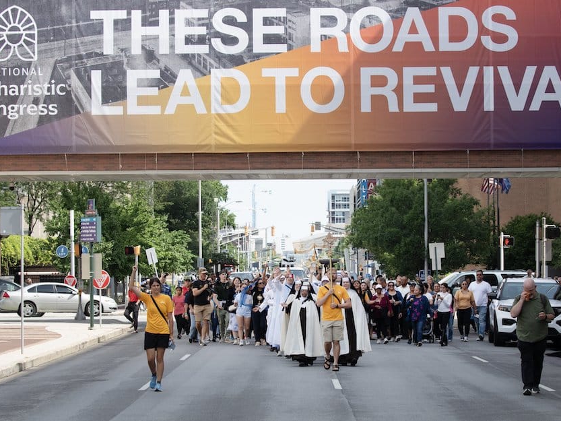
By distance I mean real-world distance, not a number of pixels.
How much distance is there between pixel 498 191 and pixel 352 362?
54.1m

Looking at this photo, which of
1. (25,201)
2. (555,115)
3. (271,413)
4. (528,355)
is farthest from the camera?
(25,201)

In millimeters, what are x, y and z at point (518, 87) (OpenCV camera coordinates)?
(7251, -3739, 28995)

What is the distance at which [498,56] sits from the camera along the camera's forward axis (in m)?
29.1

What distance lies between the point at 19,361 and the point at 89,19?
13781 millimetres

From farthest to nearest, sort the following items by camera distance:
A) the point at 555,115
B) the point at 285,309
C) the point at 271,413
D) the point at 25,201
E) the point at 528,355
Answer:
1. the point at 25,201
2. the point at 555,115
3. the point at 285,309
4. the point at 528,355
5. the point at 271,413

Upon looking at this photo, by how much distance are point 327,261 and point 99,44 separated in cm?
1190

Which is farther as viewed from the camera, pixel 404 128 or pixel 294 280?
pixel 404 128

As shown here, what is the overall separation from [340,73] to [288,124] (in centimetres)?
225

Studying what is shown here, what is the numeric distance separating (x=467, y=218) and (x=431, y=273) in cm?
652

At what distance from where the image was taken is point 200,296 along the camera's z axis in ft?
87.6

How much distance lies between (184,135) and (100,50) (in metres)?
3.89

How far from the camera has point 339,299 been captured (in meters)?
18.6

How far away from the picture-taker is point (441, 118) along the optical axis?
28.9 metres

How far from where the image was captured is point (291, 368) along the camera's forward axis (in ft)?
63.6

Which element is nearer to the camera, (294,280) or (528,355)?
(528,355)

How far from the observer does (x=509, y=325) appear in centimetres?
2575

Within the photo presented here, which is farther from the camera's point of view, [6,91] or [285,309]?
[6,91]

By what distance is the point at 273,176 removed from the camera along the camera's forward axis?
29.9 metres

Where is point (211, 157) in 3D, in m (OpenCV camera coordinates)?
(-2.10, -1.61, 29.19)

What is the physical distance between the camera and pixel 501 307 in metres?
25.6

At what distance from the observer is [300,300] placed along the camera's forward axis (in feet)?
67.0

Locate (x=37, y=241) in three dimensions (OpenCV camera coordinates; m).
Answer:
(-18.13, 2.31, 71.24)
